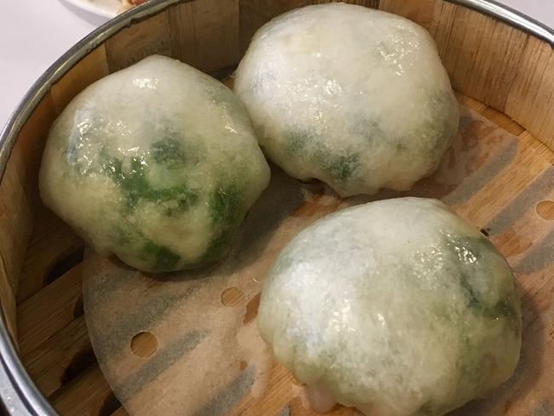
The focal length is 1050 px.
Depth estimate for the translucent dumpling wrapper at (154, 166), please. Give it in metres.
0.265 meters
From the camera's point of view, which is nearer: the spot at (366, 345) or the spot at (476, 7)?
The spot at (366, 345)
Tell me the distance between the camera and the spot at (506, 239). Give it in metres.
0.298 meters
camera to the spot at (321, 233) distance pls
Give it in metres.
0.265 meters
Let me check the distance from the spot at (476, 7) to the translucent dumpling wrapper at (154, 166). Give it in metres.
0.111 meters
